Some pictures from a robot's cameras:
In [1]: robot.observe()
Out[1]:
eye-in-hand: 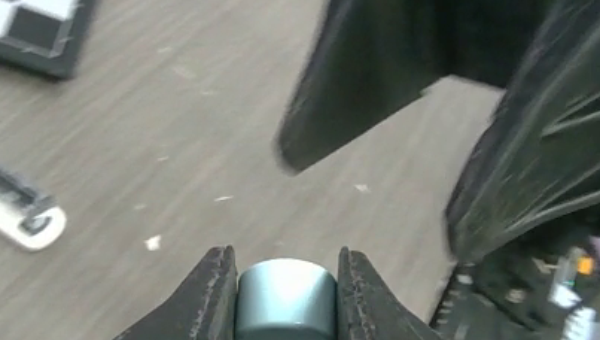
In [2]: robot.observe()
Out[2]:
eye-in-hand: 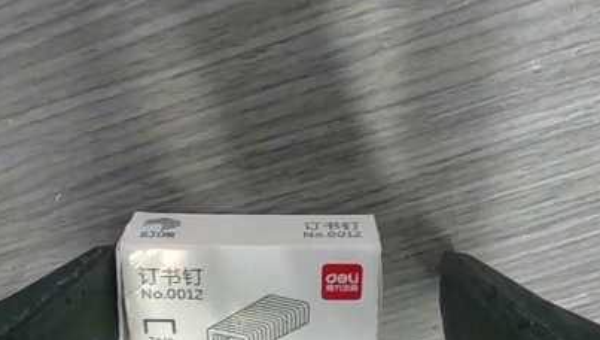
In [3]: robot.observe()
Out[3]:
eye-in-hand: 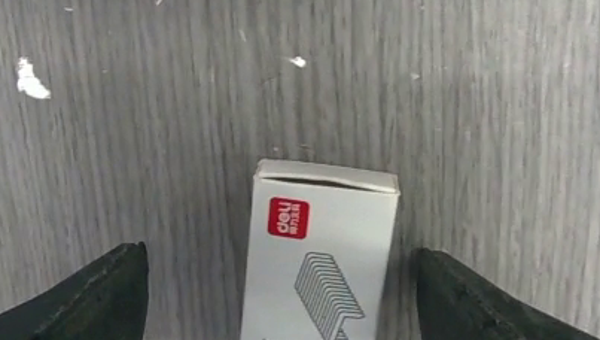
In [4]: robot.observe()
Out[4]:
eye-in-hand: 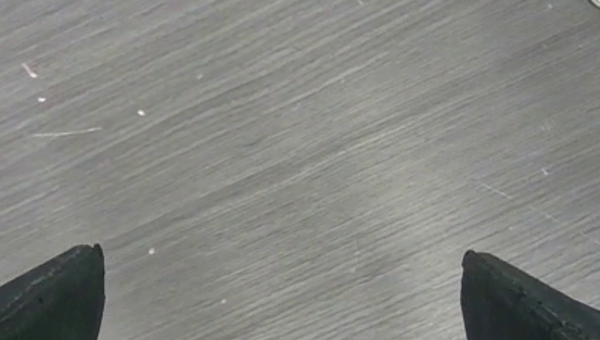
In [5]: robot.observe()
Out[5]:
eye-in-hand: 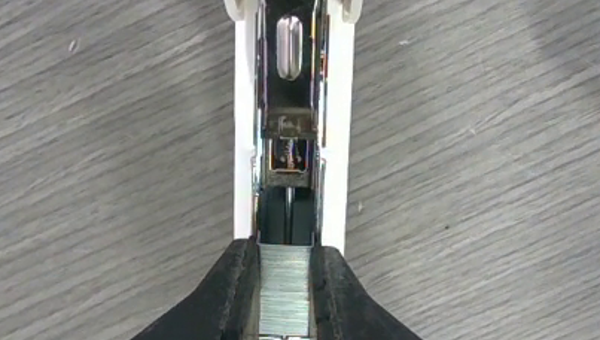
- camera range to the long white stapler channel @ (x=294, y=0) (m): 0.127
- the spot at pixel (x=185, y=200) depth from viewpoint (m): 0.178
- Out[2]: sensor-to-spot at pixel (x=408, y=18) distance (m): 0.131
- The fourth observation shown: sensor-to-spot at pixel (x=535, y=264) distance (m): 0.318
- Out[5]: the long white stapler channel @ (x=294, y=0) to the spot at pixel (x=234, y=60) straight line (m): 0.047
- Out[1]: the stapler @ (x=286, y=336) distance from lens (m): 0.125
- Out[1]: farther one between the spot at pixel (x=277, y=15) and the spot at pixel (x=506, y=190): spot at pixel (x=277, y=15)
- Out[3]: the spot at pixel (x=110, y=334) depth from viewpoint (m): 0.117
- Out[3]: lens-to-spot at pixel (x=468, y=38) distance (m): 0.139
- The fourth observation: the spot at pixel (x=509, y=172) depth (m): 0.324
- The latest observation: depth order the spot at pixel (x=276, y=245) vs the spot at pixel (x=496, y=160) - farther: spot at pixel (x=496, y=160)
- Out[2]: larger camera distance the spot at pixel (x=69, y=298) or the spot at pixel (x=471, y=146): spot at pixel (x=471, y=146)
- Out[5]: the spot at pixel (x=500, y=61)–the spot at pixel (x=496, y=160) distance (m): 0.026
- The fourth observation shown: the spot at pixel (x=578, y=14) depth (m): 0.329
